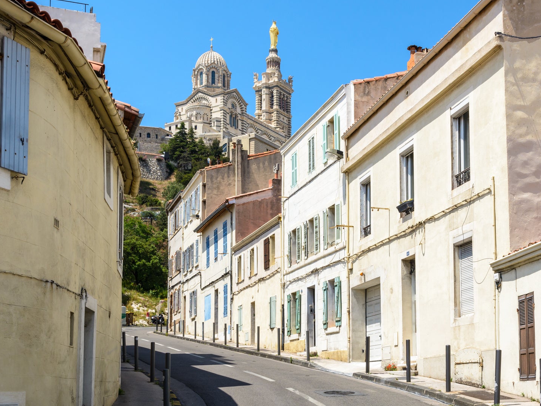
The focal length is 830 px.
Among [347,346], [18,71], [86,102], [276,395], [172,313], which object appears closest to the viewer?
[18,71]

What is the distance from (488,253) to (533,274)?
246cm

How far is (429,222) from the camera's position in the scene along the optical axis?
1939 cm

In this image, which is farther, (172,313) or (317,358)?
(172,313)

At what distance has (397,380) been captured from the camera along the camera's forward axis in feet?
58.6

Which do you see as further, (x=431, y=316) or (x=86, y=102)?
(x=431, y=316)

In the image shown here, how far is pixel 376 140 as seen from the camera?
74.8ft

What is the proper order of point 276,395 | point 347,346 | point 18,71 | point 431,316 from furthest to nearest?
point 347,346
point 431,316
point 276,395
point 18,71

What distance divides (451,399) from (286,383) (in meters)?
4.44

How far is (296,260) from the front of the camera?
30.5 meters

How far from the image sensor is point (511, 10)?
16.4m

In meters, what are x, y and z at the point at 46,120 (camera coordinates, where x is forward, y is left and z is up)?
(9.69, 2.61, 0.96)

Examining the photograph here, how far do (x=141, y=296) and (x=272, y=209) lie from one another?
33.2 m

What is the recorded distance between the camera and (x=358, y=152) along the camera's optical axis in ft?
79.7

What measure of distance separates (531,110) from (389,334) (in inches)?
314

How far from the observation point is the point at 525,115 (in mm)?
16140

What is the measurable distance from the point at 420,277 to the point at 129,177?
23.7 ft

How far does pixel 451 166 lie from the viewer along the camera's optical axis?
60.3 ft

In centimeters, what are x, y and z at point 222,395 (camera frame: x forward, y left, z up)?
(1636, 94, -376)

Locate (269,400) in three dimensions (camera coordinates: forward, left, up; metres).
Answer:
(15.17, 0.02, -3.58)

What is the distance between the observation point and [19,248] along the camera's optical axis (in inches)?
351

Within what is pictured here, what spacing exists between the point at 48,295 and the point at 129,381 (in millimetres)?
9465
